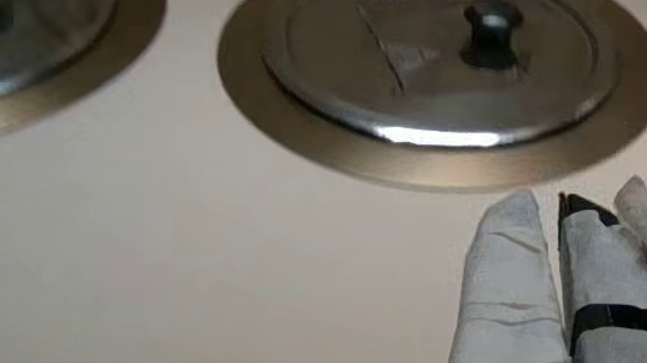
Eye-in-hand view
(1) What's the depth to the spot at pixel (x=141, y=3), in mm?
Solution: 614 mm
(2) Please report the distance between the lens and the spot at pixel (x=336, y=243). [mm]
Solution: 408 mm
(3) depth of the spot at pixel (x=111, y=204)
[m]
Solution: 0.443 m
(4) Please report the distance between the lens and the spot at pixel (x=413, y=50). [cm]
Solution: 53.9 cm
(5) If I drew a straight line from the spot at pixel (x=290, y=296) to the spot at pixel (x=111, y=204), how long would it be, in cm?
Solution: 11.8 cm
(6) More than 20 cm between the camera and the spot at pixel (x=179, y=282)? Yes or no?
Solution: yes
